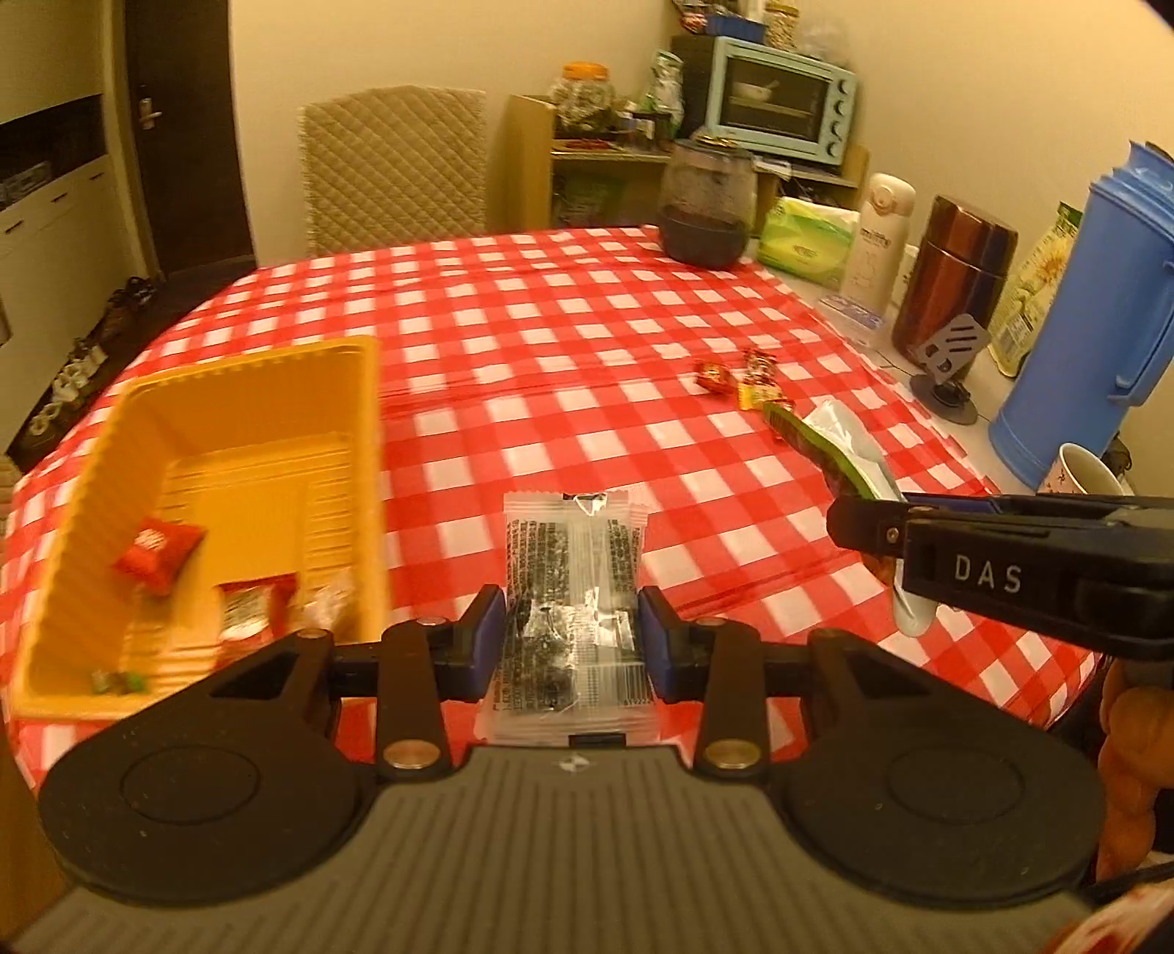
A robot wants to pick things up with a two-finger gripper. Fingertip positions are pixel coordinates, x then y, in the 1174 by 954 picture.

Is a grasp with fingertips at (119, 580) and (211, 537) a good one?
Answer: No

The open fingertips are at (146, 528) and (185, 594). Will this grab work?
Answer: No

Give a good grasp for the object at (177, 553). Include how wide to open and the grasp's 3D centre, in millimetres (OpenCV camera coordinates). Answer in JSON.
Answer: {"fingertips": [[144, 608], [183, 515]], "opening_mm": 77, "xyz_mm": [-260, 62, 274]}

